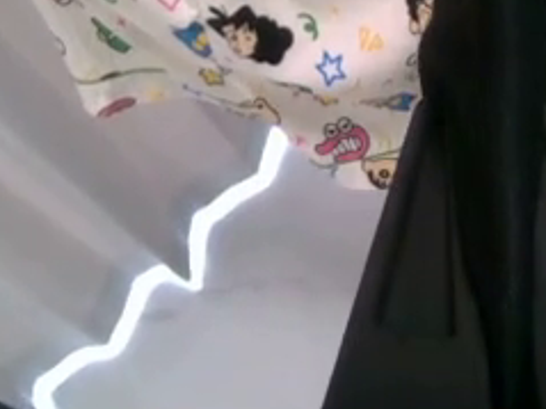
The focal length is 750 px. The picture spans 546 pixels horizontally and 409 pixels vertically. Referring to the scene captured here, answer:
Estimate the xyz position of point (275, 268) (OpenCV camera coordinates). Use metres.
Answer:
(0.011, 0.122, 1.492)

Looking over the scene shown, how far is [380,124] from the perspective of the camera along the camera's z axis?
26.50 inches

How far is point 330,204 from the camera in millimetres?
1517

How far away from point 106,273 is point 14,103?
44.2 centimetres

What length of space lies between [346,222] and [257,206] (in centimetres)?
20.4

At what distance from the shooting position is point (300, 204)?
154.6 cm

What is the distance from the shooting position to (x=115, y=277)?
162.5 centimetres

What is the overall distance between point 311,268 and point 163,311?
30.6cm

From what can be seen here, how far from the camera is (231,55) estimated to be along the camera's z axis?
61.0 centimetres

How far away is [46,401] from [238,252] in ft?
1.446

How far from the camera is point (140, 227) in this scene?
159.8 cm

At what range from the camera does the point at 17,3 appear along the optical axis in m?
1.219

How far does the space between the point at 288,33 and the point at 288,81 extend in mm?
43

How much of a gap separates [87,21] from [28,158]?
2.478 ft

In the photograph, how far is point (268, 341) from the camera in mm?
1418

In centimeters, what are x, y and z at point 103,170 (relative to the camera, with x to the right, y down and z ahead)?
(-31.0, -6.8, 148.9)

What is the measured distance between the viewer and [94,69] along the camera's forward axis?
71.6 centimetres

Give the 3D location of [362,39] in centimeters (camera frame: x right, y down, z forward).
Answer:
(6.9, -12.8, 57.0)
